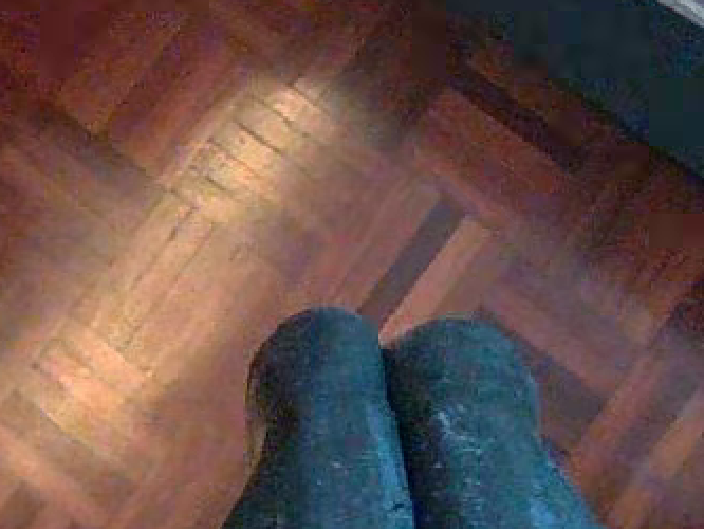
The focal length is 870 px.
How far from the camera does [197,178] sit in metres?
0.680

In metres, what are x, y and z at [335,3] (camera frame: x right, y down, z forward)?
(-0.015, -0.210, 0.699)

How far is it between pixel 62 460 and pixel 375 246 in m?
0.298

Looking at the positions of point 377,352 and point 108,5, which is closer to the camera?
point 377,352

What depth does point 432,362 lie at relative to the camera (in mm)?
83

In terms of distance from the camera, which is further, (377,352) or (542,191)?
(542,191)

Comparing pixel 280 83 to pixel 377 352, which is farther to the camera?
pixel 280 83

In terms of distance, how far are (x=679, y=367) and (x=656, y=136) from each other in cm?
17.7

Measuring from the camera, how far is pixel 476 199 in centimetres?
67.8

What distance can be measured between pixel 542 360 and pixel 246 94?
0.315 metres

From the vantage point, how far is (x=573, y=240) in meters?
0.675

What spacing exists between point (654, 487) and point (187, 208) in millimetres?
423

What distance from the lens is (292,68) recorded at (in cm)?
69.2

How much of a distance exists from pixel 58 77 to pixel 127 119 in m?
0.068

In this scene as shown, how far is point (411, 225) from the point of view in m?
0.675

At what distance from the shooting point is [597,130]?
0.687m

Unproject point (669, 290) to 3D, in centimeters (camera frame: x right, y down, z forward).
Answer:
(24.6, 2.1, 67.1)

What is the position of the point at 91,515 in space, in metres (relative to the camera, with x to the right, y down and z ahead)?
(-0.203, 0.196, 0.645)

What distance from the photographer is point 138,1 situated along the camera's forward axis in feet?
2.288

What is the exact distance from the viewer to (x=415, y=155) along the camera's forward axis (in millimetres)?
683

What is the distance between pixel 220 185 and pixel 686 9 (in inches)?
14.25
